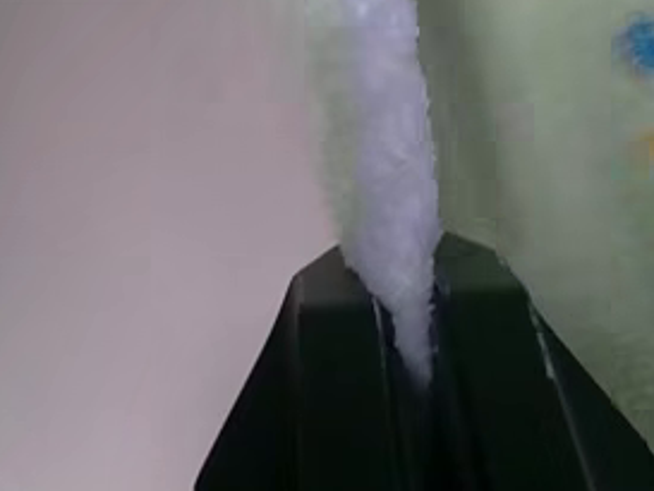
1. Determine whether the surface at (x=101, y=274) is located at a distance greater than 9 centimetres from the camera. (yes/no)
yes
2. depth of the surface at (x=377, y=370)
(Unit: cm) Round it.
approx. 7 centimetres
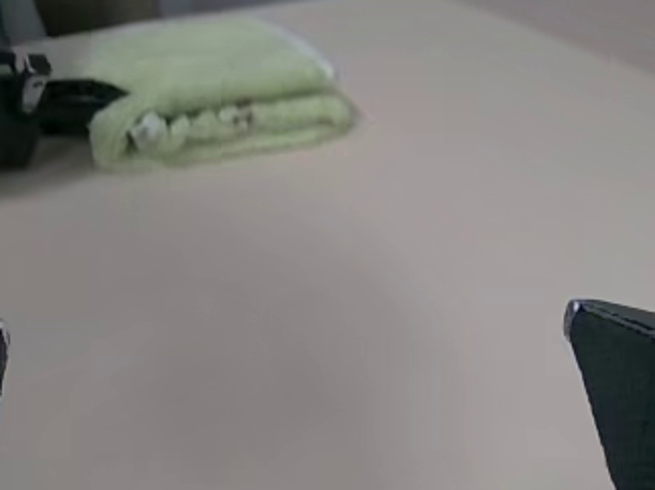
3. Determine whether the surface at (x=1, y=142) is located at a distance greater than 26 centimetres from the camera. (yes/no)
yes
4. depth of the surface at (x=242, y=90)
(Unit: cm) Round it.
approx. 51 centimetres
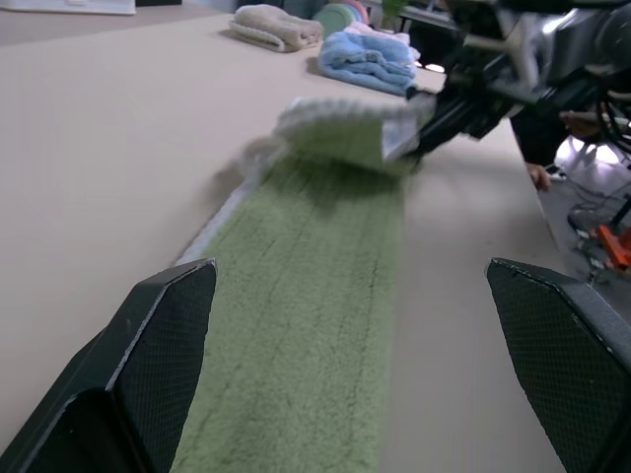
5. Determine whether the surface at (x=324, y=166) is located at a distance greater than 20 centimetres from the camera. (yes/no)
yes
6. depth of the surface at (x=247, y=153)
(Unit: cm) Round it.
approx. 31 centimetres
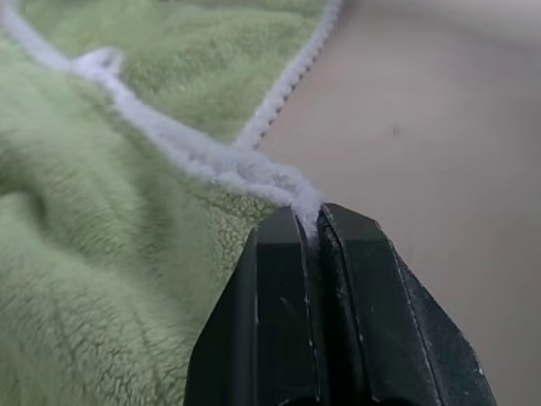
7. Determine whether the surface at (x=106, y=26) is located at a distance greater than 58 centimetres from the camera. (yes/no)
no
8. depth of the surface at (x=310, y=246)
(Unit: cm) Round it.
approx. 8 centimetres
